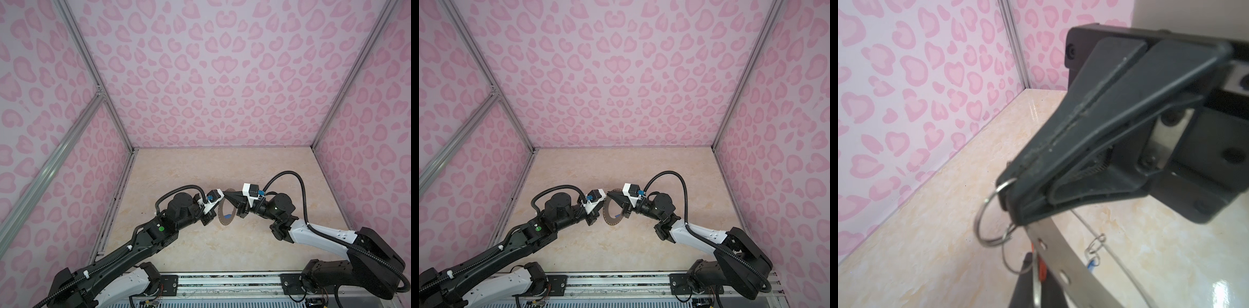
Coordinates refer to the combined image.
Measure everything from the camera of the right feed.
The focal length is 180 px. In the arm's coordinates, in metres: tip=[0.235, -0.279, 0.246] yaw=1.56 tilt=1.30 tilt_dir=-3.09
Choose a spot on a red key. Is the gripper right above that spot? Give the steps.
Red key: at (1040, 270)
Going straight down, the gripper lands at: (1035, 263)
Gap right in the picture: about 0.006 m
Gap up in the picture: about -0.009 m
Picture right, in the arm's axes = (cos(yaw), sin(yaw)) = (cos(1.56), sin(1.56)) = (0.011, 1.000)
Picture up, in the arm's axes = (-sin(yaw), cos(yaw)) = (-1.000, 0.011)
Move = gap right * picture right + gap up * picture up = 0.006 * (0.011, 1.000) + (-0.009) * (-1.000, 0.011) = (0.009, 0.006) m
Goal = tip + move = (0.235, -0.279) + (0.009, 0.006) = (0.244, -0.273) m
Length of the move = sqrt(0.009^2 + 0.006^2) = 0.011 m
Lined up (within 0.02 m)? 0.011 < 0.02, so yes
